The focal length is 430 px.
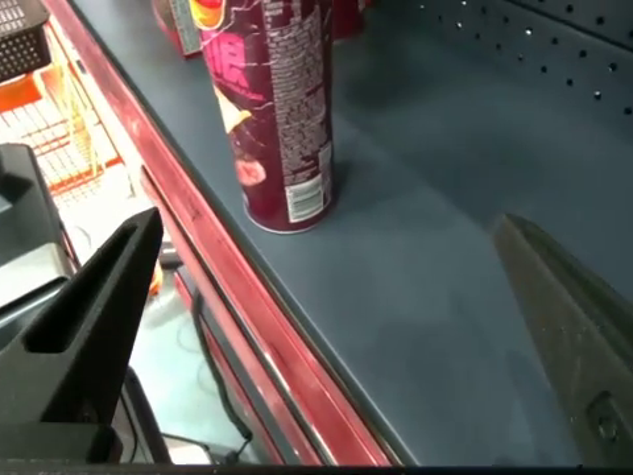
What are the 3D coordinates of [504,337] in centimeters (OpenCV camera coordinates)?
(10.4, 5.6, 24.4)

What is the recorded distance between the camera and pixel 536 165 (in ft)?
1.067

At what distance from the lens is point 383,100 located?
1.292ft

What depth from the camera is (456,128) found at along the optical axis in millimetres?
359

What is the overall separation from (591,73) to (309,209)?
229 millimetres

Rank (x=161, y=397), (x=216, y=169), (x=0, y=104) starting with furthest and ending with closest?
(x=161, y=397), (x=0, y=104), (x=216, y=169)

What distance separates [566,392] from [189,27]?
1.476ft

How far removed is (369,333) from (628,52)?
25.4 centimetres

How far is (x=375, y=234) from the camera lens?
0.299 m

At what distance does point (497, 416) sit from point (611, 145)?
0.224 metres

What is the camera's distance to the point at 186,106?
0.404 meters

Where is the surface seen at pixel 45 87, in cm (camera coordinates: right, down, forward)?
(-47.0, -26.0, 72.8)

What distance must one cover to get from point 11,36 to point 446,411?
2.601 ft

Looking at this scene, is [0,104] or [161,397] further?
[161,397]

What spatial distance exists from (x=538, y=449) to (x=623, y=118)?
9.30 inches

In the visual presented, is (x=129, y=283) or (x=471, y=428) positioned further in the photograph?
(x=471, y=428)

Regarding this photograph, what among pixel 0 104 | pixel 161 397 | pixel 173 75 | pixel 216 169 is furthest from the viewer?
pixel 161 397

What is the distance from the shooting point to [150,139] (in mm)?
397

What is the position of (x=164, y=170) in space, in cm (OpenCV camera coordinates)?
(-13.9, -6.1, 38.9)

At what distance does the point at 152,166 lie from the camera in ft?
1.360

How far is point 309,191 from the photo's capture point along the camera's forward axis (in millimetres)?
286

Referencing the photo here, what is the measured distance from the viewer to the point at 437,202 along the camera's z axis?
31.2 centimetres
